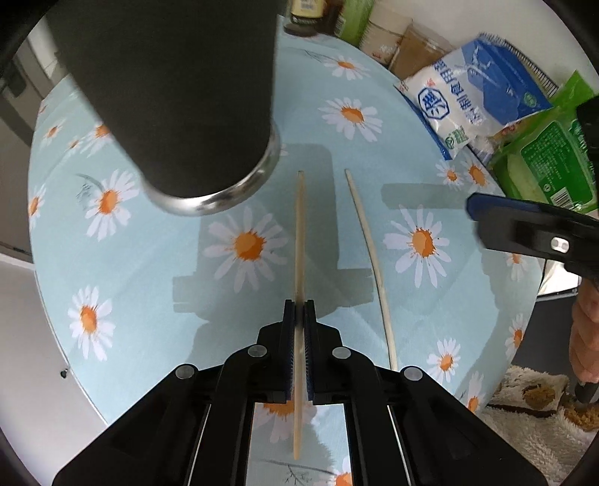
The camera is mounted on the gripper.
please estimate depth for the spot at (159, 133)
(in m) about 0.078 metres
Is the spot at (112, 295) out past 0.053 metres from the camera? yes
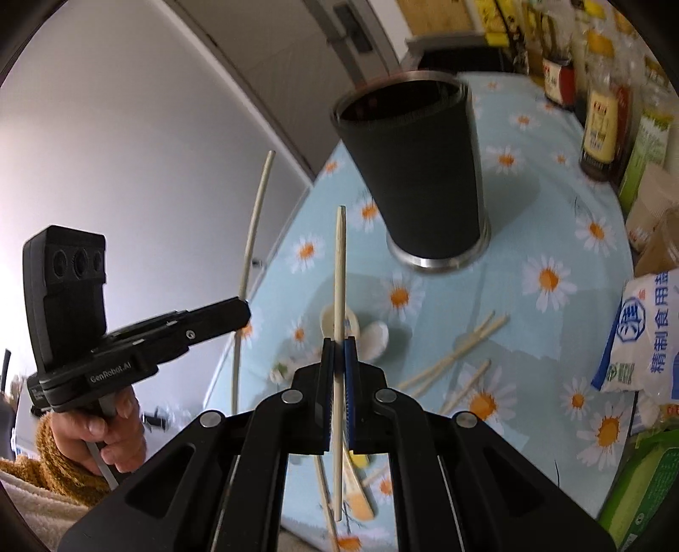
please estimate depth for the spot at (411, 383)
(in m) about 0.208 metres
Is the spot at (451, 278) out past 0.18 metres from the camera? yes
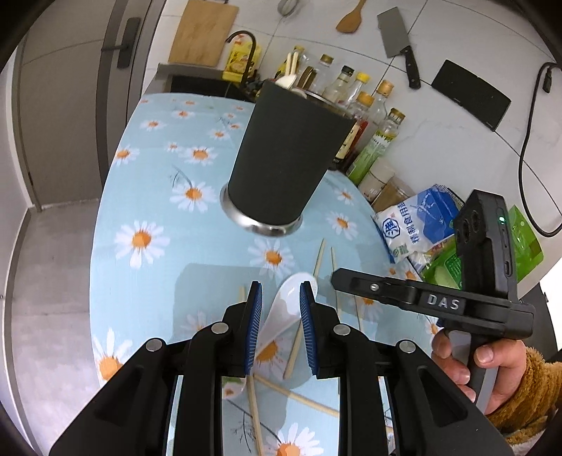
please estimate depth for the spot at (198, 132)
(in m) about 0.381 metres
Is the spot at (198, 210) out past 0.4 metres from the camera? no
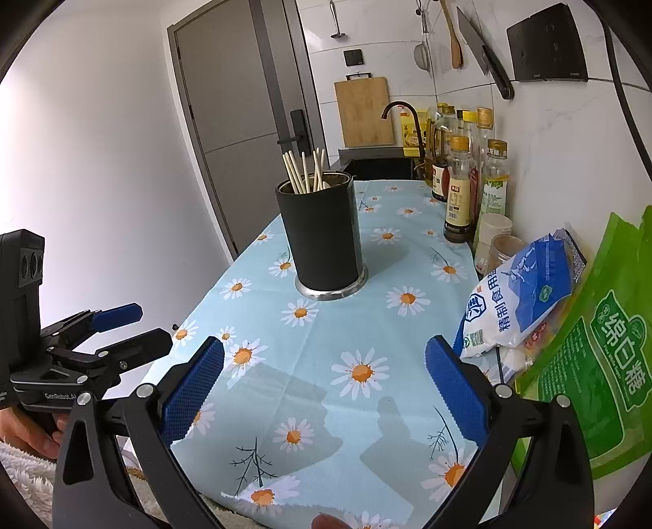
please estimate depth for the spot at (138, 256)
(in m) about 1.169 metres
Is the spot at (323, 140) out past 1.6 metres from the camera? no
